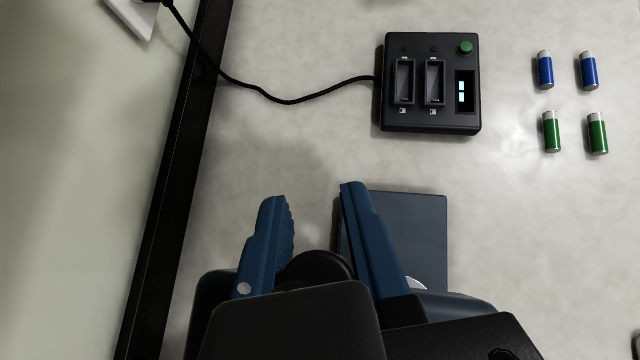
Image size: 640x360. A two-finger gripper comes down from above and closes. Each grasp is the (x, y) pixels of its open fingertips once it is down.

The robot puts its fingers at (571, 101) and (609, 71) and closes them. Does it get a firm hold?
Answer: Yes

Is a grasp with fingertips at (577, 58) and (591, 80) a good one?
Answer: No

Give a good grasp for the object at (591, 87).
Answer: [[569, 71], [599, 70]]

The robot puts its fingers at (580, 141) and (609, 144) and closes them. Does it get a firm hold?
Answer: Yes

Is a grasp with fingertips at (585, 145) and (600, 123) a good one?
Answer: No

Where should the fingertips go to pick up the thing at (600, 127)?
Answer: [[577, 133], [608, 135]]

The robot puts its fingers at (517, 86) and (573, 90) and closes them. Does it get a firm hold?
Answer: Yes

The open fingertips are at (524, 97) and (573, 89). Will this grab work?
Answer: No

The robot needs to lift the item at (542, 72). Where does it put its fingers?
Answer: [[526, 71], [556, 70]]

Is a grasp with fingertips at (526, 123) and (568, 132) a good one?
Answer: Yes

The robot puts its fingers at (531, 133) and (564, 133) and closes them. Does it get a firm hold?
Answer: Yes

